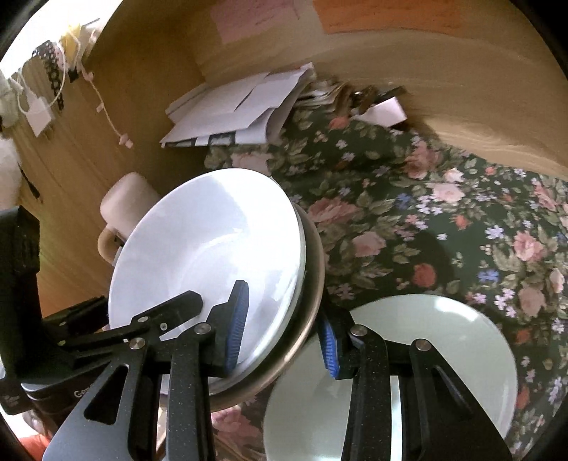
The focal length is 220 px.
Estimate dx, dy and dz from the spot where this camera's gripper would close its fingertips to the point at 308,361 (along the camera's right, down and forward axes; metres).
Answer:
(0.020, 0.052, 0.007)

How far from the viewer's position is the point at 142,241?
0.153 meters

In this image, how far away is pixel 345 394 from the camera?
0.133 m

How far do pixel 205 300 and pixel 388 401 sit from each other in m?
0.133

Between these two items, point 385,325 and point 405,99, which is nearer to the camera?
point 385,325

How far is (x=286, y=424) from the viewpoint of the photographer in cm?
11.3

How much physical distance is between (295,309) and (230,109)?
0.246 meters

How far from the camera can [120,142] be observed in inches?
9.52

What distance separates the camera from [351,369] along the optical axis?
63mm

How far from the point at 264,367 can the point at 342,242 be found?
0.175 metres

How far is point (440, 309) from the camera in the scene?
0.121 metres

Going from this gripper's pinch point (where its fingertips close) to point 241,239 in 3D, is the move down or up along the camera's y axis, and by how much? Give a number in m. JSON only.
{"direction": "up", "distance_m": 0.034}

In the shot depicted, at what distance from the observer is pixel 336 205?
263 millimetres

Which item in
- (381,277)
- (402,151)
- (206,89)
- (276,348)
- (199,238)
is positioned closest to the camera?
(276,348)

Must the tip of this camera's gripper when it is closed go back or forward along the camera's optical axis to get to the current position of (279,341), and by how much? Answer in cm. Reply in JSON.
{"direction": "back", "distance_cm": 4.6}

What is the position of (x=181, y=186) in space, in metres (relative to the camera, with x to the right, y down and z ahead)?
(-0.075, -0.038, 0.156)

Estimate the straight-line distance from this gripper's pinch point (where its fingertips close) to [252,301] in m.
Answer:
0.017

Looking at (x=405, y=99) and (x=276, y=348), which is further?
(x=405, y=99)

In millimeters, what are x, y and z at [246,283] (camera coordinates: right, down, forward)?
(-17, 25, 112)

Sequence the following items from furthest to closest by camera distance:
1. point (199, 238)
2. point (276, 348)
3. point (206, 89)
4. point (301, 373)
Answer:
1. point (206, 89)
2. point (199, 238)
3. point (301, 373)
4. point (276, 348)

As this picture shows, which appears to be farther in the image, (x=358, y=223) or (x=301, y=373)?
(x=358, y=223)

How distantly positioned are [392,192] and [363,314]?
0.171m

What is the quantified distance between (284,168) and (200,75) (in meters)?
0.295

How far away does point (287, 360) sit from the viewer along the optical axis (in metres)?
0.080

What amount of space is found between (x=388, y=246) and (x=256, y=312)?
15.5 centimetres

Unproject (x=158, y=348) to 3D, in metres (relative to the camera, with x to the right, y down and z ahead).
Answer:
(-0.046, 0.044, 0.068)

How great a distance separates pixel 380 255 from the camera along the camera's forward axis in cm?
20.5
